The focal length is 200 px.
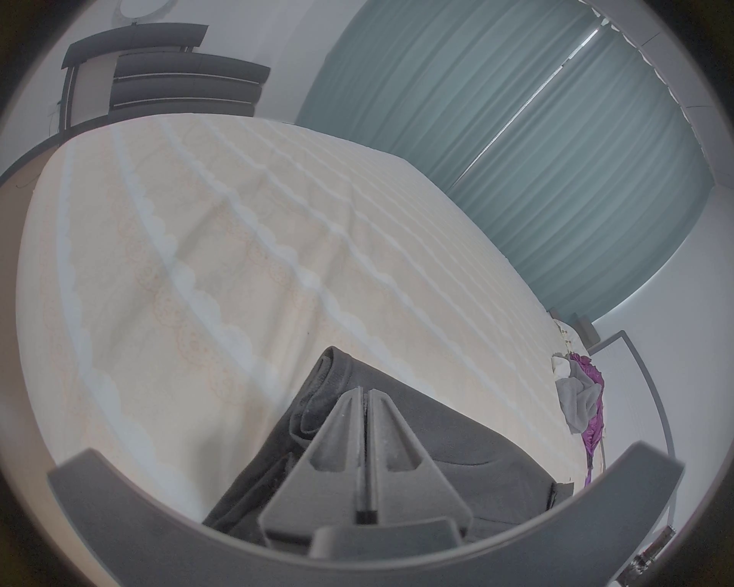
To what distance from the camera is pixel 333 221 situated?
0.743 ft

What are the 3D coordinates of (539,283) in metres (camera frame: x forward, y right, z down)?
(1.307, 1.426, -0.082)

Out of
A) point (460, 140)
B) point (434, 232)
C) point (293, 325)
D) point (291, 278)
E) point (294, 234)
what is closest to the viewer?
point (293, 325)

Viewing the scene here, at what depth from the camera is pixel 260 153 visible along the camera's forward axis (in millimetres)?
239

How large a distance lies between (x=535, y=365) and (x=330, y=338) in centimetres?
49.9

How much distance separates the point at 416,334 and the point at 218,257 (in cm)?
18.6

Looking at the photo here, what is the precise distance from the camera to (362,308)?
0.574ft

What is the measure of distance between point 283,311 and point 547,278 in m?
1.91

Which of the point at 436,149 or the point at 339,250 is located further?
the point at 436,149

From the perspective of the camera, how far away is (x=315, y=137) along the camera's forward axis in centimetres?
43.2

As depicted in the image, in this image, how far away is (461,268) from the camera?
15.19 inches

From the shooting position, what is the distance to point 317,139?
42.3cm

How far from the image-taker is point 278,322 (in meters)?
0.12

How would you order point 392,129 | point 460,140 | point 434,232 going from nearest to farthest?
point 434,232
point 460,140
point 392,129

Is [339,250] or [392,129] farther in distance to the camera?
[392,129]

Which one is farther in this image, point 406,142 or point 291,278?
point 406,142

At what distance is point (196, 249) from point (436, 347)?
0.23 meters

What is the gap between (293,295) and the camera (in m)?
0.14

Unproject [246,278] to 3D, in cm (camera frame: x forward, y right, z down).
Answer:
(12.8, -8.5, -1.1)

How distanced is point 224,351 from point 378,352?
11.0 cm

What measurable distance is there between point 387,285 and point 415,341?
0.07m

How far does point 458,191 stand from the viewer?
1.32 m

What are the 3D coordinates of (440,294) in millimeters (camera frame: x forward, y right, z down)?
(268, 104, 2)
